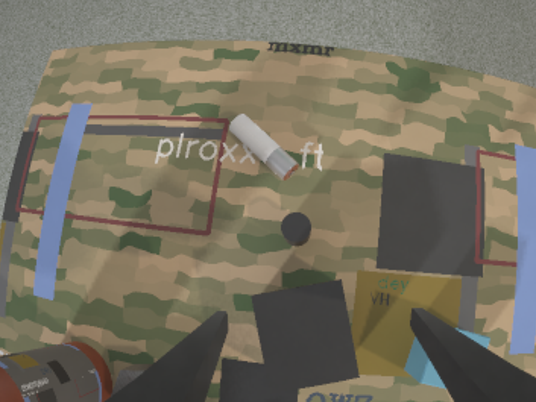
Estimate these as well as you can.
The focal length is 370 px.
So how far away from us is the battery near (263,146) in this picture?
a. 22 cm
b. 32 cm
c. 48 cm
a
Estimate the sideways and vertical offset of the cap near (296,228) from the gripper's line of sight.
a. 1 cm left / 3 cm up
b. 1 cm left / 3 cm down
a
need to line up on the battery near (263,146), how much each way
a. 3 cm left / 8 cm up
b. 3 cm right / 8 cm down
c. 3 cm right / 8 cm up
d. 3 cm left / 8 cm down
a
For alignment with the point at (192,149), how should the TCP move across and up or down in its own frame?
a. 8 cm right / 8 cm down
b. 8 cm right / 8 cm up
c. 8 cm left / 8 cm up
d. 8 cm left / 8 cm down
c
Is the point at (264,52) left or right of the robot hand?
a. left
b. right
a
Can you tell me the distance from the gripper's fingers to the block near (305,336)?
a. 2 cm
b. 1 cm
a
